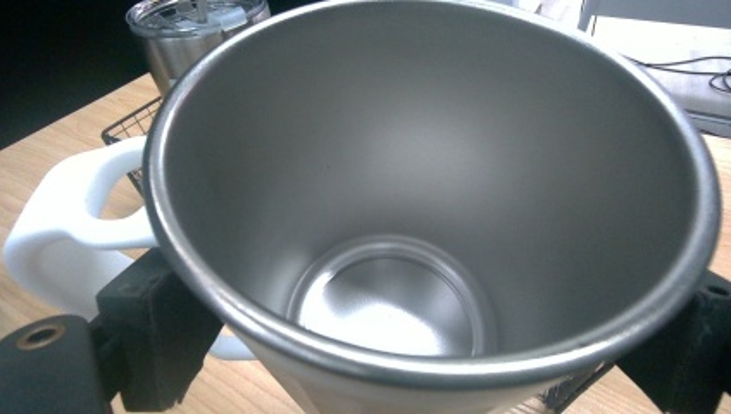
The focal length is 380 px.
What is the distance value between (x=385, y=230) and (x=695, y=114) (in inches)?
72.21

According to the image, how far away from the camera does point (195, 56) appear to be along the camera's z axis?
0.725 feet

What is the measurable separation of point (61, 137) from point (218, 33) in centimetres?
37.7

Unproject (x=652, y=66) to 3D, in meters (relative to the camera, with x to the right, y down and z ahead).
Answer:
(1.308, -0.642, 1.682)

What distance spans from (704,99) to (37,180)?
2.06 meters

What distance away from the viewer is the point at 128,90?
535 mm

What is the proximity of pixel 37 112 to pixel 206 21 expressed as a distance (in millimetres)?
689

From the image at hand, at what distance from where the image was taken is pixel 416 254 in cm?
13.8

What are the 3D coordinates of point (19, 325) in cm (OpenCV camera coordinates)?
(-25.8, 8.8, 27.9)

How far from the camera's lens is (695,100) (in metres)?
1.48

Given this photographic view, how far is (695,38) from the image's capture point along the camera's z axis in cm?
183.1

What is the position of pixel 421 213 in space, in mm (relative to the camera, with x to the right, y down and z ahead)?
(20, 2, 131)

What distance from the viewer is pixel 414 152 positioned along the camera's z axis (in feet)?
0.39

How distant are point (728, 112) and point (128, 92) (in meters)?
1.94

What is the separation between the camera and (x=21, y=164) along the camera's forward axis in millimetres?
425

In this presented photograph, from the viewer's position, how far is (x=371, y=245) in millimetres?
140

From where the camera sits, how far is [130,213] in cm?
35.4

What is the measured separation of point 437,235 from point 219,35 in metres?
0.18
